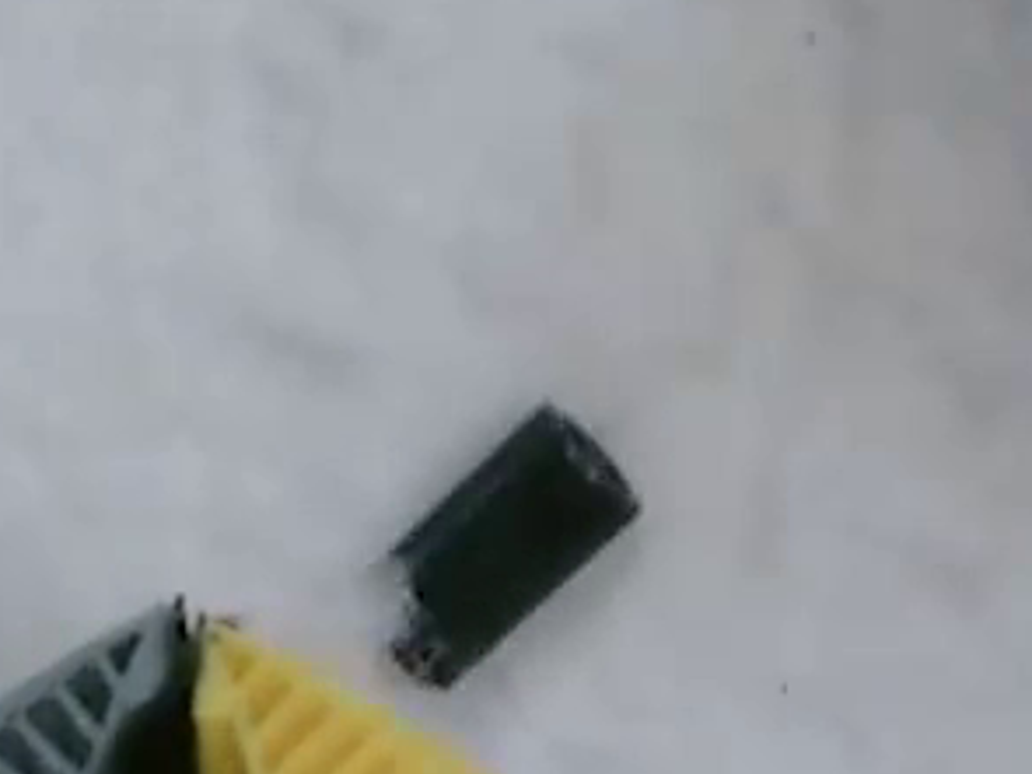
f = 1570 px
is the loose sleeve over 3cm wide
nope
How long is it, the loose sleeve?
approx. 3.5cm
